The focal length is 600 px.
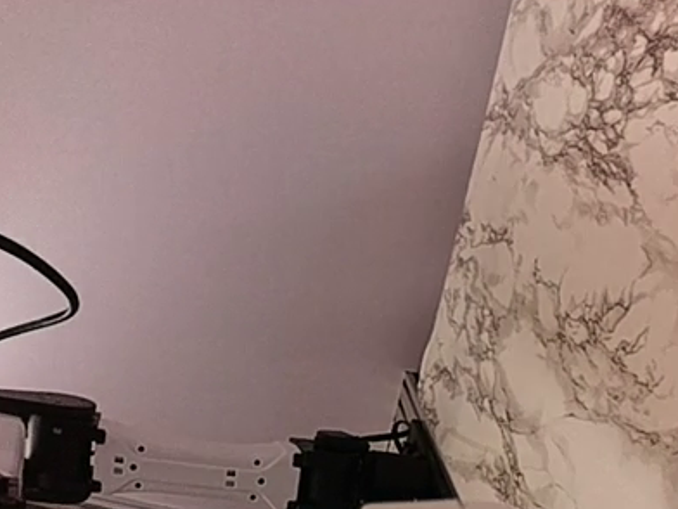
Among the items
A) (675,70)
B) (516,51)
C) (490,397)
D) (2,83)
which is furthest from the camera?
(2,83)

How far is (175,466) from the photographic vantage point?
497mm

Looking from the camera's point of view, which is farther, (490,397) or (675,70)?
(490,397)

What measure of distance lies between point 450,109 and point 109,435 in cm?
53.8

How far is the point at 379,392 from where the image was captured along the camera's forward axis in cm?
78.9

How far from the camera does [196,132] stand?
722 millimetres

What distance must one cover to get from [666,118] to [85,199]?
0.672m

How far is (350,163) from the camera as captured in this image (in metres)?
0.734

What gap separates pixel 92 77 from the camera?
0.704 meters

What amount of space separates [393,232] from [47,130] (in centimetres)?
47.4

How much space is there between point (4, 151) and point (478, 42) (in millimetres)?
636

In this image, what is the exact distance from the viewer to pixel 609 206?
347 mm

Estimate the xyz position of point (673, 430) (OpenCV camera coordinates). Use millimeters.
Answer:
(156, 81, 239)

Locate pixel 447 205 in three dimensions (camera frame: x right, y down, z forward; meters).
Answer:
(0.136, -0.063, 0.745)

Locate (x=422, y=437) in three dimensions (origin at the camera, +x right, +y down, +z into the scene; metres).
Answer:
(0.091, 0.201, 0.631)

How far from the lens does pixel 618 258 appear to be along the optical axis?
12.81 inches

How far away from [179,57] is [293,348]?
1.315 feet

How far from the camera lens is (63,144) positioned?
717 mm

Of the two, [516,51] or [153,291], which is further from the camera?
[153,291]

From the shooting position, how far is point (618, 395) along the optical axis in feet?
0.961

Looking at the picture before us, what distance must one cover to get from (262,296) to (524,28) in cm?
45.1

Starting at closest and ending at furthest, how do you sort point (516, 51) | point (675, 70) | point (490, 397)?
point (675, 70) < point (490, 397) < point (516, 51)

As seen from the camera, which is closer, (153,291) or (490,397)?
(490,397)
